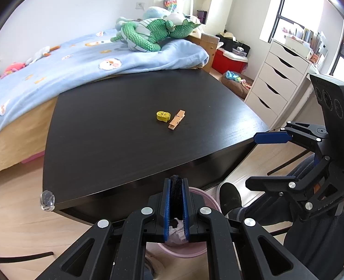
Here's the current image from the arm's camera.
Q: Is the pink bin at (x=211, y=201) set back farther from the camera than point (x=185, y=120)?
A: Yes
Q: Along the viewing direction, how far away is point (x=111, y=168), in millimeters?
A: ~225 mm
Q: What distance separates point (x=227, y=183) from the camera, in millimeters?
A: ~608 mm
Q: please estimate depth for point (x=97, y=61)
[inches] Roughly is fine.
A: ~17 in
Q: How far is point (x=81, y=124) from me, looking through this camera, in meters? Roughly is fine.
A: ~0.28 m
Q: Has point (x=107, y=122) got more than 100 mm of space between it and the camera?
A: Yes
